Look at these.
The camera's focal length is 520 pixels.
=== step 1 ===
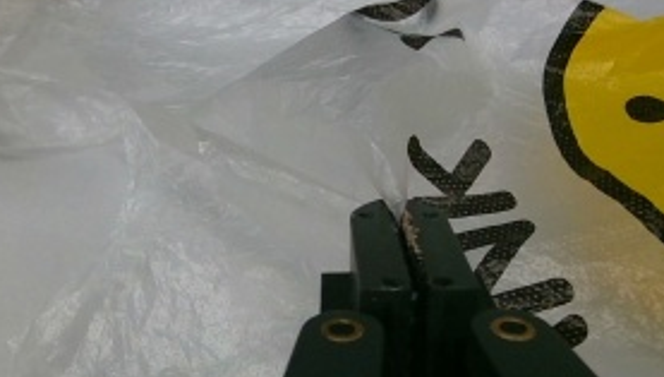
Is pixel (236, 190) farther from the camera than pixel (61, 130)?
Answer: no
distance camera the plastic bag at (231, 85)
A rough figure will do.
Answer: 0.20 m.
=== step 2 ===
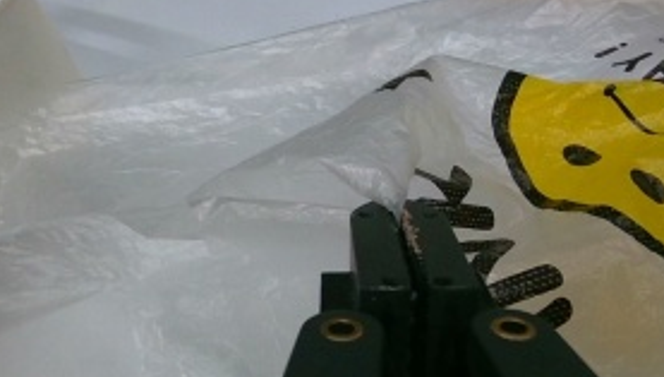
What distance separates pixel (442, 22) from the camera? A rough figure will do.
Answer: I'd estimate 0.27 m.
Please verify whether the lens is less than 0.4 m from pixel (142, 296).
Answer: yes
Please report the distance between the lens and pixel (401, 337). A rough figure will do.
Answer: Its depth is about 0.08 m.
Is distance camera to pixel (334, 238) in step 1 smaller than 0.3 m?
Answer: yes
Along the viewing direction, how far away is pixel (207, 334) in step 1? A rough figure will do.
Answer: The camera is 0.14 m from pixel (207, 334) in step 1.
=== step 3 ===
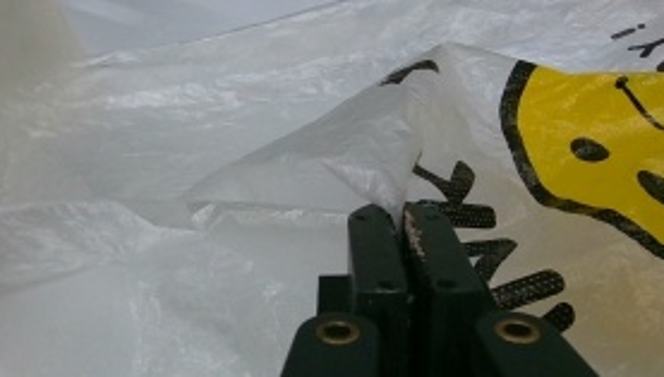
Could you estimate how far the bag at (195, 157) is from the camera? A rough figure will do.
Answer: Around 0.25 m.
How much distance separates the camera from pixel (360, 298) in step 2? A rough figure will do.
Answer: 0.08 m, roughly.
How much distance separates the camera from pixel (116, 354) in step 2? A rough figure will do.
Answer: I'd say 0.21 m.
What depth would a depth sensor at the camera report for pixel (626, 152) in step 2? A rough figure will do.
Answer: Maybe 0.20 m.
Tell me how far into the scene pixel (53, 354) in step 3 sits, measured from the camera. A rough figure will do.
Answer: Its depth is about 0.21 m.
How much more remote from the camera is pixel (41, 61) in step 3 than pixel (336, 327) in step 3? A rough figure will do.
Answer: Close to 0.18 m.
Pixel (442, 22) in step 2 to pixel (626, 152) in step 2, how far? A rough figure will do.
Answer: Roughly 0.12 m.
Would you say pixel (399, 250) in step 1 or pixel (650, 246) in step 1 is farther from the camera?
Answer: Pixel (650, 246) in step 1 is further.
